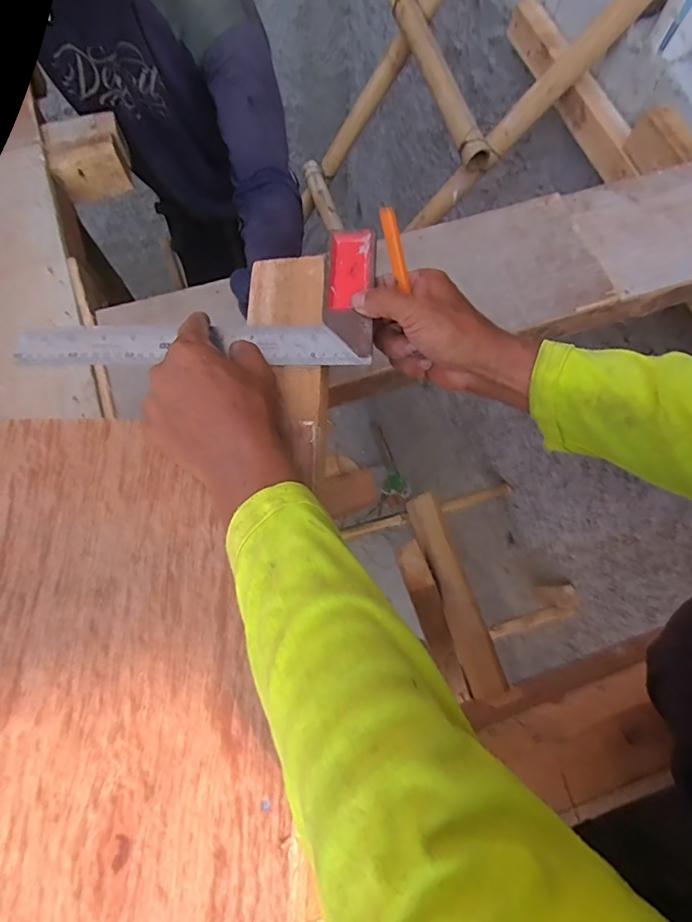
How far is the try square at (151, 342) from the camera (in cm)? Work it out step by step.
Opposite edges: (22, 335), (373, 333)
True size ≈ 29.4 cm
Apparent size = √((373 − 22)² + (335 − 333)²) = 351 px
Focal length ≈ 460 px
Distance = focal length × true size ÷ apparent size = 460 × 29.4 ÷ 351 = 38.5 cm
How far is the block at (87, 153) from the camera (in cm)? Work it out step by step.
Opposite edges: (78, 116), (97, 202)
True size ≈ 14.8 cm
Apparent size = √((97 − 78)² + (202 − 116)²) = 88 px
Distance = focal length × true size ÷ apparent size = 460 × 14.8 ÷ 88 = 77.4 cm
